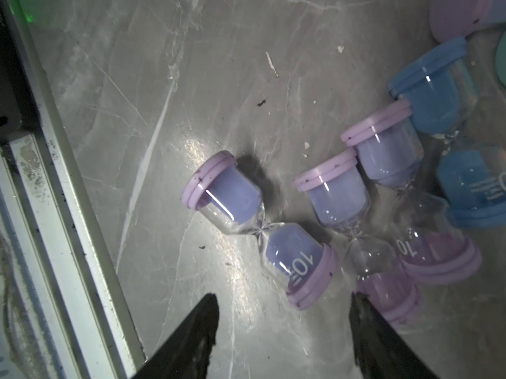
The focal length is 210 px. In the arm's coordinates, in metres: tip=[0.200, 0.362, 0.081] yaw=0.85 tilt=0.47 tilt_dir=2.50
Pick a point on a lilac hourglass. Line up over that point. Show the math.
Lilac hourglass: pixel (260, 229)
Spot straight below the gripper: (283, 275)
Error right in the image ≈ -0.018 m
Error up in the image ≈ 0.020 m
Image right, in the arm's axes = (cos(yaw), sin(yaw)) = (cos(0.85), sin(0.85)) = (0.660, 0.751)
Image up, in the arm's axes = (-sin(yaw), cos(yaw)) = (-0.751, 0.660)
Move = error right × image right + error up × image up = -0.018 × (0.660, 0.751) + 0.020 × (-0.751, 0.660) = (-0.027, 0.000) m
Goal = tip + move = (0.200, 0.362) + (-0.027, 0.000) = (0.173, 0.362) m
Length of the move = √((-0.027)² + 0.000²) = 0.027 m
Lined up before the move (within 0.02 m)? 0.027 ≥ 0.02, so no
